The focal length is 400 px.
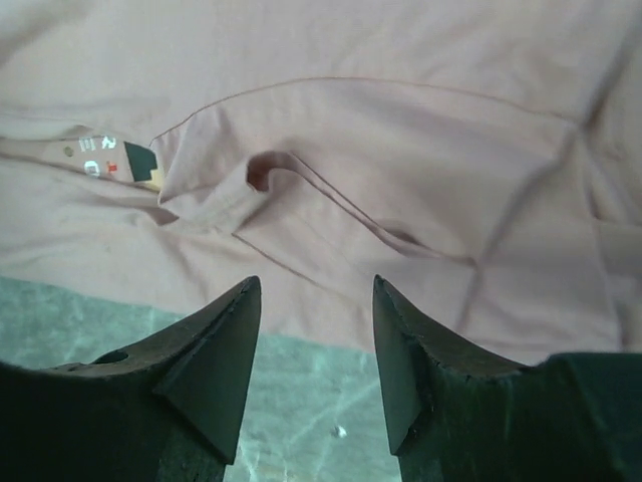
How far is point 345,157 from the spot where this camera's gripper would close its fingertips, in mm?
92

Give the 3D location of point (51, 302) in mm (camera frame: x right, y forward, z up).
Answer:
(-240, 338, -55)

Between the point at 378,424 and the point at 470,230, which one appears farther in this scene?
the point at 378,424

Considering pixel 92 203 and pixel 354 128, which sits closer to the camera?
pixel 354 128

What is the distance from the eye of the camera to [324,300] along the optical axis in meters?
0.237

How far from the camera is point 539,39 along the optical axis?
0.171m

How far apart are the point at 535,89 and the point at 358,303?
14.0 cm

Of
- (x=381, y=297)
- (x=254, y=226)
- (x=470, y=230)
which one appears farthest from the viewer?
(x=254, y=226)

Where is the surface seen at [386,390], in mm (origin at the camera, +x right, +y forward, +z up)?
(16, 112, -43)

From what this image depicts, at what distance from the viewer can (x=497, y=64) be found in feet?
0.588

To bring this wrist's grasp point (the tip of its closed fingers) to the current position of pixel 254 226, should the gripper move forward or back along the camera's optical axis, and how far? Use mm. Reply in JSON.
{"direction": "forward", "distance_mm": 79}

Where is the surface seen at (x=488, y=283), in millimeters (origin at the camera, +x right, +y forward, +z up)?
(82, 203, -23)

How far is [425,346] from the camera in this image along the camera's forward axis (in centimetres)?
8.2

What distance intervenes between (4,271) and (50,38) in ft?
0.646

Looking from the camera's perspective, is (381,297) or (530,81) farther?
(530,81)

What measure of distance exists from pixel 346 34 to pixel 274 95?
50mm

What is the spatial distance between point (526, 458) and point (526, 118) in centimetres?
17.4

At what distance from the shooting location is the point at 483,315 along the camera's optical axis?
207 mm

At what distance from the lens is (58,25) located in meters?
0.264

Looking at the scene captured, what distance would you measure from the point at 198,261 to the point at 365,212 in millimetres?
120

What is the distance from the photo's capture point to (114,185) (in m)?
0.272

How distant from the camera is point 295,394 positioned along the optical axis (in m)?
0.264

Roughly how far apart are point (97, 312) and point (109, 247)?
2.87 inches

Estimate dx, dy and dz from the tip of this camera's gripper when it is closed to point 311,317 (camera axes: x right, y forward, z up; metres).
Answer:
(-0.005, 0.092, -0.030)

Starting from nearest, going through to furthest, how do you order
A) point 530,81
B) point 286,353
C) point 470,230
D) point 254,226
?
point 530,81, point 470,230, point 254,226, point 286,353

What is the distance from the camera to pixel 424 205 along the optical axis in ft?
0.674

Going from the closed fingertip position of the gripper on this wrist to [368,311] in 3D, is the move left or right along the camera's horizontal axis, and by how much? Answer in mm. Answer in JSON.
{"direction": "right", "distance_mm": 28}
